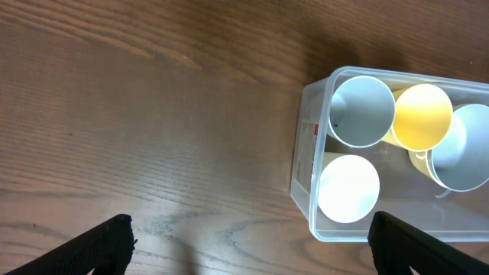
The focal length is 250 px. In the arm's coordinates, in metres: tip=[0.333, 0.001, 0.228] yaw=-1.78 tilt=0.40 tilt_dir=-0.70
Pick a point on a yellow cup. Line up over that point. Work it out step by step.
Yellow cup: at (418, 132)
Going straight down, the gripper lands at: (211, 144)
Offset right in the image ≈ 0.247 m
Offset up in the image ≈ 0.020 m
Image right, in the arm's axes = (cos(yaw), sin(yaw)) = (cos(-1.78), sin(-1.78)) = (-0.208, -0.978)
Image up, in the arm's axes = (-sin(yaw), cos(yaw)) = (0.978, -0.208)
Move = offset right · image right + offset up · image up = 0.247 · (-0.208, -0.978) + 0.020 · (0.978, -0.208) = (-0.032, -0.246) m
Target = tip + move = (0.333, 0.001) + (-0.032, -0.246) = (0.301, -0.245) m
Distance to move = √((-0.032)² + (-0.246)²) = 0.248 m
Already lined up (within 0.02 m)? 0.248 ≥ 0.02, so no
